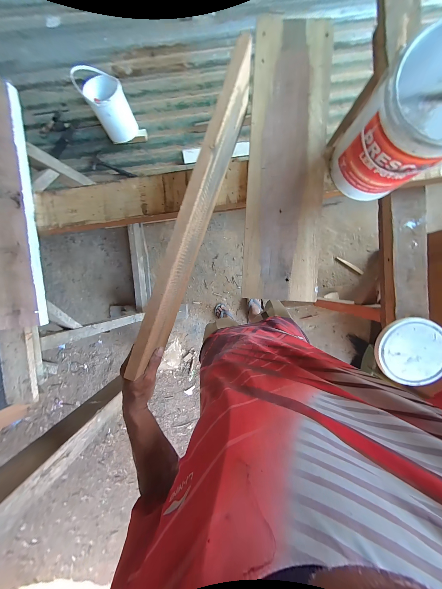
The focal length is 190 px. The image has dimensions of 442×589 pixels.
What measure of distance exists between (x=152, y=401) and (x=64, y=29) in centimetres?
222.6

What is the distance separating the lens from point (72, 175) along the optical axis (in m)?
0.87

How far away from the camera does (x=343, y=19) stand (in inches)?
39.37

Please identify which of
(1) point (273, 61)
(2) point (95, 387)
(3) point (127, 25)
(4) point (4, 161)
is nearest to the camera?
(1) point (273, 61)

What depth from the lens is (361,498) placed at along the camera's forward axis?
0.14m

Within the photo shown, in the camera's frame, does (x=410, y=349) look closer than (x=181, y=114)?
Yes

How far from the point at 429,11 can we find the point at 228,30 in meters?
1.14

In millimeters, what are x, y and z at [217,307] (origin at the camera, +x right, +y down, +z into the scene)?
(-25, 94, 1380)

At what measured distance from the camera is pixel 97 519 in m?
1.61

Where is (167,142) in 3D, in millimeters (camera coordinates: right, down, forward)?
(-326, -923, 1141)

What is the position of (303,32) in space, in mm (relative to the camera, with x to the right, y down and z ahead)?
(194, -619, 443)

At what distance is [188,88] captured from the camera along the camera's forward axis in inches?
42.04

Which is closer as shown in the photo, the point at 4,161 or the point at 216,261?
the point at 4,161

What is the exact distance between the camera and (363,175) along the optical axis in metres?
0.39

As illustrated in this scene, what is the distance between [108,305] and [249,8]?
1.92 m

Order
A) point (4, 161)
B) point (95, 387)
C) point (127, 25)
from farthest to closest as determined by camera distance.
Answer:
point (95, 387), point (127, 25), point (4, 161)

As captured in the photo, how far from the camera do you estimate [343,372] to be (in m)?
0.28

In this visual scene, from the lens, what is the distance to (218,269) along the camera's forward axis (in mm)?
1383

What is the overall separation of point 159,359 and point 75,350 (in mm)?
1523

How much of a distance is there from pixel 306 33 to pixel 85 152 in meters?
1.26

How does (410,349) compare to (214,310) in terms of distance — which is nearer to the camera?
(410,349)

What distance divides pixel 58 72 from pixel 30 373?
156.1cm

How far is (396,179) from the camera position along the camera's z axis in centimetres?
37.1
